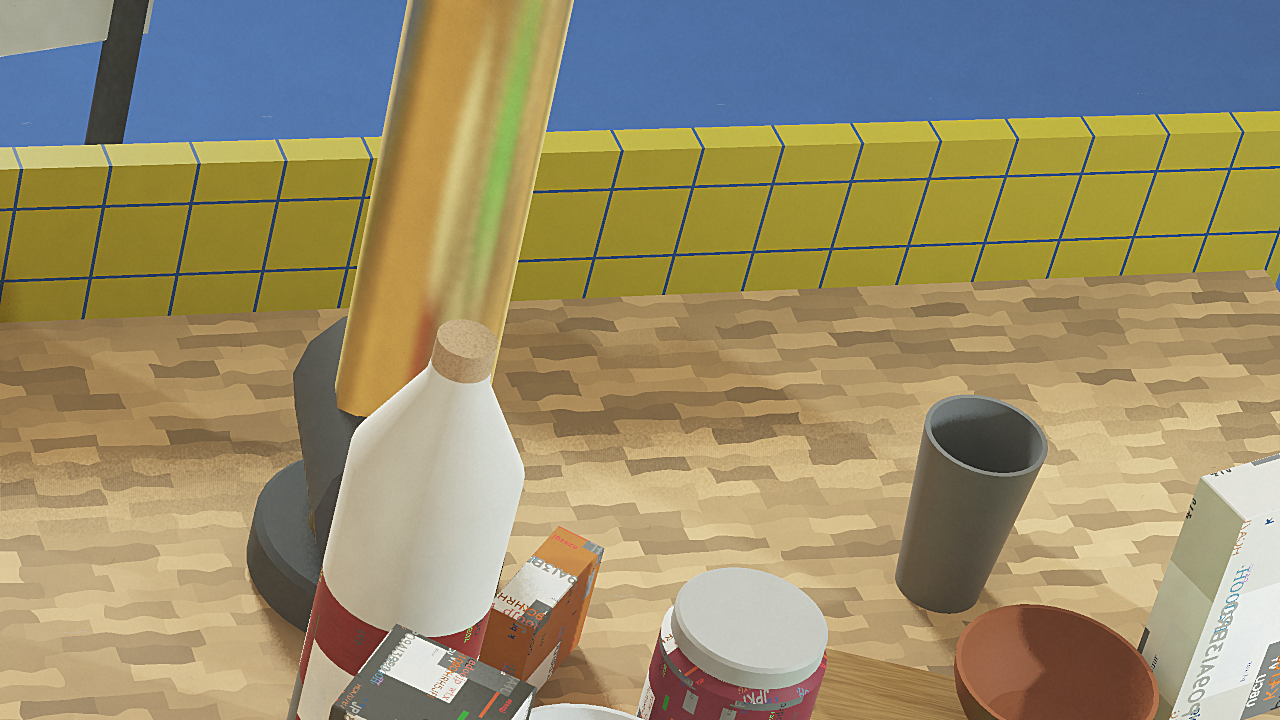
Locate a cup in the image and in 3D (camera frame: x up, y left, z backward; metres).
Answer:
(965, 498), at (-0.077, -0.181, -2.773)

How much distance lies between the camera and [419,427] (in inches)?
95.82

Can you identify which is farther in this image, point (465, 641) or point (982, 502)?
point (982, 502)

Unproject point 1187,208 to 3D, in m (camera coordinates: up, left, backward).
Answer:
(0.094, -0.341, -3.112)

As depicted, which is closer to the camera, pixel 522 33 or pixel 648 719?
pixel 522 33

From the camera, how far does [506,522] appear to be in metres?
2.47

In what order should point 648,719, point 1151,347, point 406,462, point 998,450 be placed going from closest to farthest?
point 406,462
point 648,719
point 998,450
point 1151,347

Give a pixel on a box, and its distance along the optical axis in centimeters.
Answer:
[542,609], 265.2 centimeters

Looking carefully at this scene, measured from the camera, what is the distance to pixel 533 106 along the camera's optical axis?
252.7 centimetres

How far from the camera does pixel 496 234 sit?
8.430 ft

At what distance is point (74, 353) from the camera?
2851 mm

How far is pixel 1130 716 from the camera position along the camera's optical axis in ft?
9.05

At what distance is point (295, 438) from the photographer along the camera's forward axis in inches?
111.55

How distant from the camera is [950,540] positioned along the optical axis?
2796mm

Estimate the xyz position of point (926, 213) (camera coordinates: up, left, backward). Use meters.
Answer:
(0.089, -0.174, -3.041)

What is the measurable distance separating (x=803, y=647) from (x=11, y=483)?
45.9 cm

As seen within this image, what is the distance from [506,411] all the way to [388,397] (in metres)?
0.27

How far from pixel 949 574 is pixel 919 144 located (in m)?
0.31

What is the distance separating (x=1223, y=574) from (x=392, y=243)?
1.619 ft
